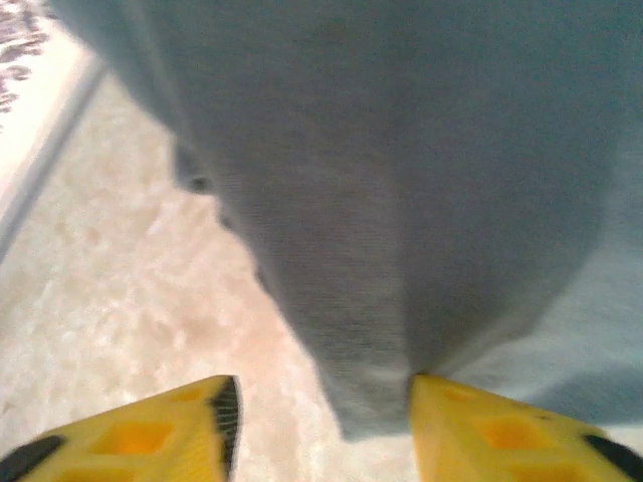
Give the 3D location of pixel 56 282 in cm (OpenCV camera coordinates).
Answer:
(-25.4, 3.6, 37.6)

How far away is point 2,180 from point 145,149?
0.17 m

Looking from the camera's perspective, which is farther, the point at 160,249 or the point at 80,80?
the point at 80,80

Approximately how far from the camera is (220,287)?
0.974ft

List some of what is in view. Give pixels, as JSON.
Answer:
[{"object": "broad grey sheet", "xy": [402, 180]}]

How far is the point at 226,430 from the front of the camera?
0.08m

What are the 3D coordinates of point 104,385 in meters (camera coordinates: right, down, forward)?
(-0.194, 0.125, 0.350)

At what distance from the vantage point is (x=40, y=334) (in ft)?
1.27

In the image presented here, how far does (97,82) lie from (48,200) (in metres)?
0.12

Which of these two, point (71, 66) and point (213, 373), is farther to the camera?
point (71, 66)

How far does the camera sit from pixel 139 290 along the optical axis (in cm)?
33.2

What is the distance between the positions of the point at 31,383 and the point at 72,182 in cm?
20.9

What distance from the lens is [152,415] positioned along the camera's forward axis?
7.2cm

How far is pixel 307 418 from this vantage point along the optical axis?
0.881 feet

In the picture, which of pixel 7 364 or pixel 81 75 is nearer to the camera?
pixel 81 75

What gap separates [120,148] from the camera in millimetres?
339

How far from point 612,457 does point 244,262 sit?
0.25 meters

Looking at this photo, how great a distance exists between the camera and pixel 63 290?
1.219 feet
